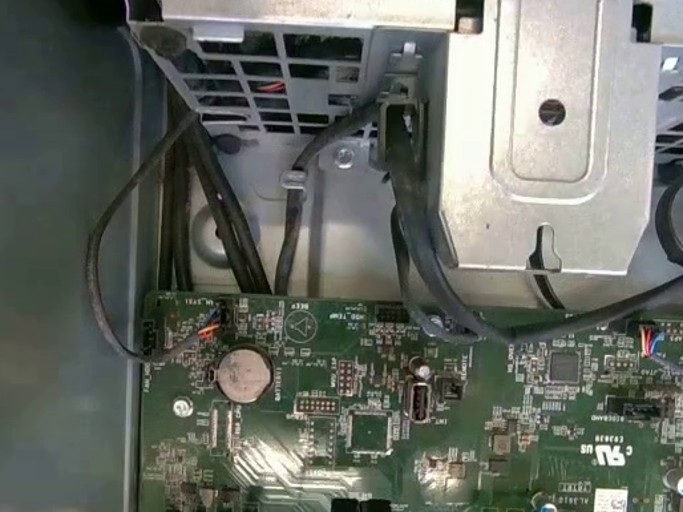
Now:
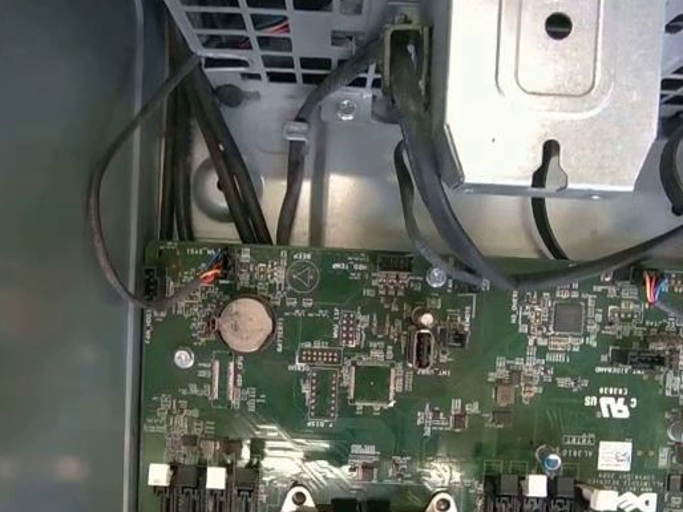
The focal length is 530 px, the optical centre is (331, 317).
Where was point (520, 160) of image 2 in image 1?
[514, 245]
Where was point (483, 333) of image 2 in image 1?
[479, 382]
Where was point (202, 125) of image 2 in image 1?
[200, 174]
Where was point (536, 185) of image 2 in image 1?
[530, 268]
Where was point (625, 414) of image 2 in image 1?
[621, 461]
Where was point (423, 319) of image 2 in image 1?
[420, 371]
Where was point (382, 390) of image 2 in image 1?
[379, 438]
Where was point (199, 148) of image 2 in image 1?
[198, 195]
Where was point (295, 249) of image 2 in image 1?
[293, 299]
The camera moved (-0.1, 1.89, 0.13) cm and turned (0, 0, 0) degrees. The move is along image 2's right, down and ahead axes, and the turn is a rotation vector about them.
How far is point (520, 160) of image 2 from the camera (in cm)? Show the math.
Same point in image 1: (514, 245)
Lens distortion: small
With the camera's turn undone = (514, 245) rotated by (0, 0, 0) degrees = (514, 245)
Parallax in y = 245 - 160 = 85 px
Pixels from centre = 245 - 317 = -72 px
Depth = (focal length * move down - pixels from centre * move ahead) / parallax = (530 * 1.89 - (-72) * 0.13) / 85 = (1001.7 - (-9.36)) / 85 = 1011.06 / 85 = 11.9 cm
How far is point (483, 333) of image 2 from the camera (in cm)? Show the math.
Same point in image 1: (479, 382)
Lens distortion: small
With the camera's turn undone = (479, 382) rotated by (0, 0, 0) degrees = (479, 382)
Parallax in y = 382 - 333 = 49 px
Pixels from centre = 382 - 317 = 65 px
Depth = (focal length * move down - pixels from centre * move ahead) / parallax = (530 * 1.89 - 65 * 0.13) / 49 = (1001.7 - 8.45) / 49 = 993.25 / 49 = 20.3 cm
